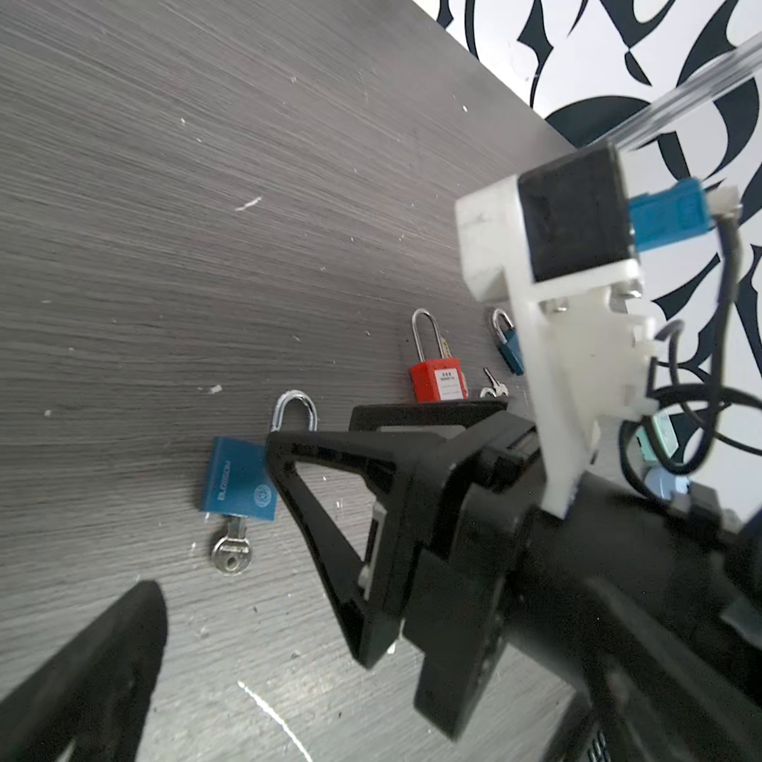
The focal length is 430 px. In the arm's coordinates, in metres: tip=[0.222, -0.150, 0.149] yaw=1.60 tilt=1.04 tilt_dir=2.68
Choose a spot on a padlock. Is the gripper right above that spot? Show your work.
Padlock: at (437, 376)
Spot straight below the gripper: (169, 583)
Gap right in the image: about 0.165 m
Gap up in the image: about 0.127 m
Image right, in the arm's axes = (cos(yaw), sin(yaw)) = (cos(1.60), sin(1.60)) = (-0.029, 1.000)
Image up, in the arm's axes = (-sin(yaw), cos(yaw)) = (-1.000, -0.029)
Move = gap right * image right + gap up * image up = 0.165 * (-0.029, 1.000) + 0.127 * (-1.000, -0.029) = (-0.132, 0.161) m
New position = tip + move = (0.222, -0.150) + (-0.132, 0.161) = (0.090, 0.011) m
Length of the move = sqrt((-0.132)^2 + 0.161^2) = 0.208 m
Lined up (within 0.02 m)? 0.208 >= 0.02, so no
